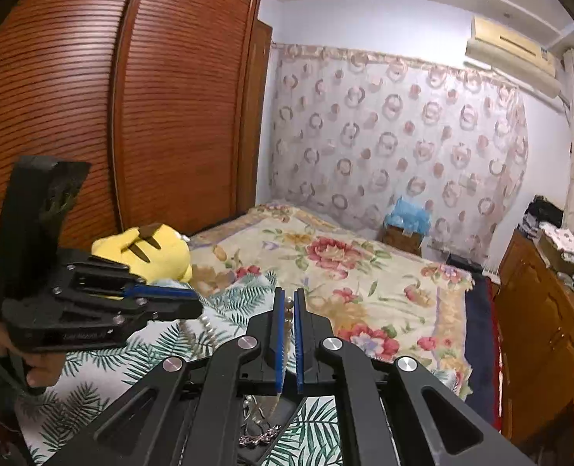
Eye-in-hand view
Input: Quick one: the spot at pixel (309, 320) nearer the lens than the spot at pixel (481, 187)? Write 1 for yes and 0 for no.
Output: 1
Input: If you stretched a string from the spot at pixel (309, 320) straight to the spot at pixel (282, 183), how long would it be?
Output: 2.28m.
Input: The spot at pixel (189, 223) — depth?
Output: 1.15m.
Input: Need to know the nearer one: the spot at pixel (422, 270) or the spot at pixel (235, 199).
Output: The spot at pixel (422, 270).
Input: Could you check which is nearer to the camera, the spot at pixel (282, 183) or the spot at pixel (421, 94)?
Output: The spot at pixel (421, 94).
